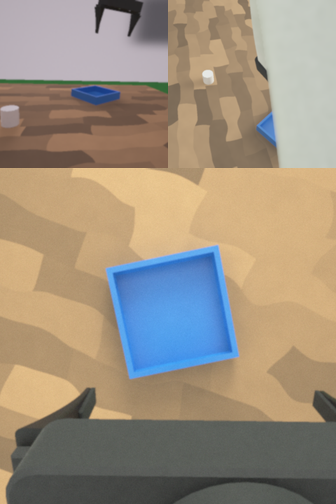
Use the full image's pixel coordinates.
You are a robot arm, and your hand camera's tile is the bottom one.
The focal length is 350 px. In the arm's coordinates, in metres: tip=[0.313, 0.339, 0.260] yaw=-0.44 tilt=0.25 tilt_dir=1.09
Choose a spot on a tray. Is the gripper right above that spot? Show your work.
Tray: at (172, 311)
Going straight down, the gripper lands at: (186, 362)
Error right in the picture ~ -0.014 m
Error up in the picture ~ 0.048 m
Picture right, in the arm's axes = (cos(yaw), sin(yaw)) = (cos(-0.44), sin(-0.44)) = (0.905, -0.426)
Picture up, in the arm's axes = (-sin(yaw), cos(yaw)) = (0.426, 0.905)
Move = error right * picture right + error up * picture up = -0.014 * (0.905, -0.426) + 0.048 * (0.426, 0.905) = (0.008, 0.049) m
New position = tip + move = (0.313, 0.339) + (0.008, 0.049) = (0.321, 0.388) m
Distance to move = sqrt(0.008**2 + 0.049**2) = 0.050 m
Lined up (within 0.02 m)? 0.050 >= 0.02, so no
